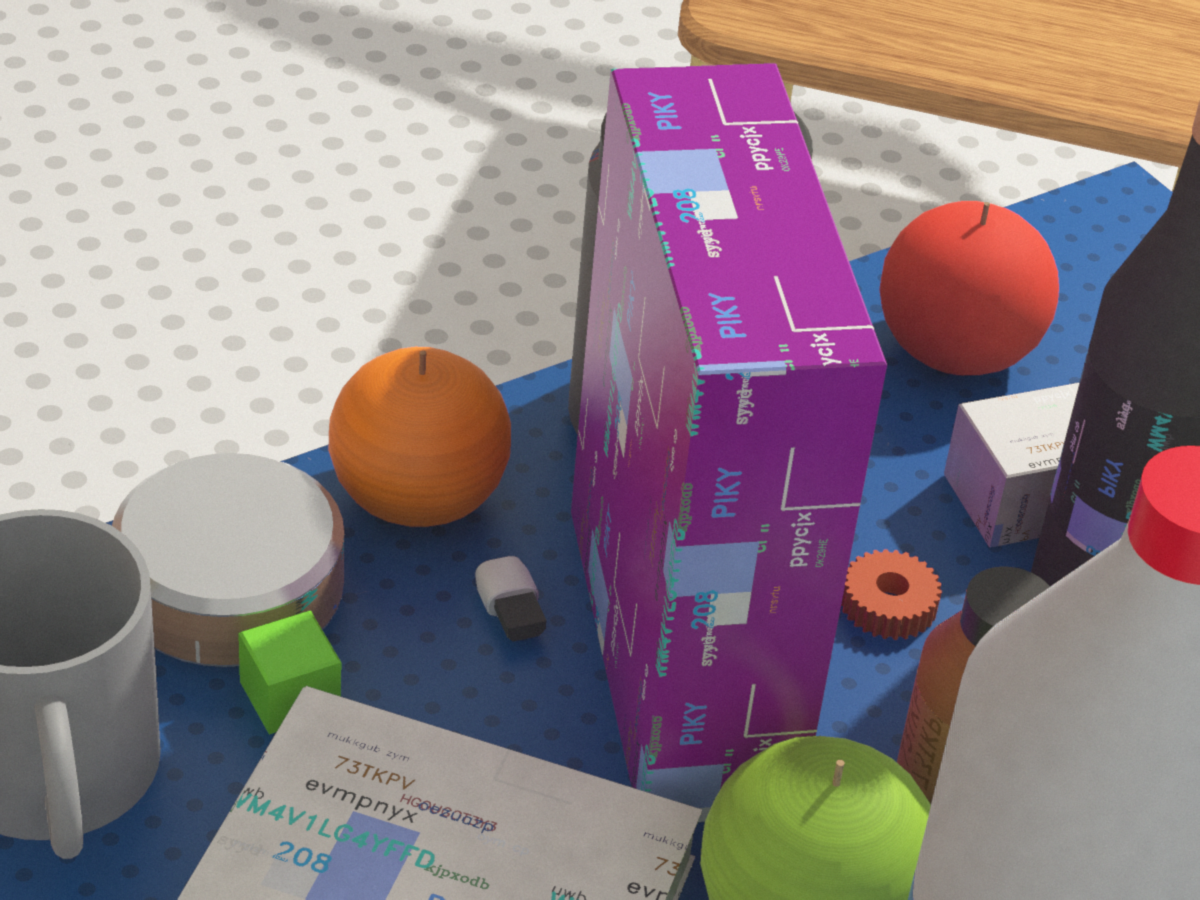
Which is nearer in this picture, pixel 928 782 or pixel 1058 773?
pixel 1058 773

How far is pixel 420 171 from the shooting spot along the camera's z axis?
8.287 feet

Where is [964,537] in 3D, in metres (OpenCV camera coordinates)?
(0.144, 0.035, 1.038)

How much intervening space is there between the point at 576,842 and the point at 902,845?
4.40 inches

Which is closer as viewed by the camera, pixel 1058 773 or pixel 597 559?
pixel 1058 773

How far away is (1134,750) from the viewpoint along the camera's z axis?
2.026 feet

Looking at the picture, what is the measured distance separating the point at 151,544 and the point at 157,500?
2.3 centimetres

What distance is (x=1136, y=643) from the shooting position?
61.3 centimetres

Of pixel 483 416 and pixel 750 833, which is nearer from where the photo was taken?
pixel 750 833

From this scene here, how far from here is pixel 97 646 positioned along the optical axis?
3.057 feet

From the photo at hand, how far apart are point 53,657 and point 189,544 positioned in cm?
6.3

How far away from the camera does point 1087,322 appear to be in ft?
3.753

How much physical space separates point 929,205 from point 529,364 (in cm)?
46.8

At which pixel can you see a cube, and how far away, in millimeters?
[286, 665], 924 millimeters

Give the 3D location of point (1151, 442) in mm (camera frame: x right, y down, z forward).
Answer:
(196, -3, 934)

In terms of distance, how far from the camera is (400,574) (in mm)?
1000

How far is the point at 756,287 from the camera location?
2.650ft

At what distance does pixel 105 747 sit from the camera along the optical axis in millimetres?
876

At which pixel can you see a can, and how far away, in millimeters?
(233,551), 953 millimeters
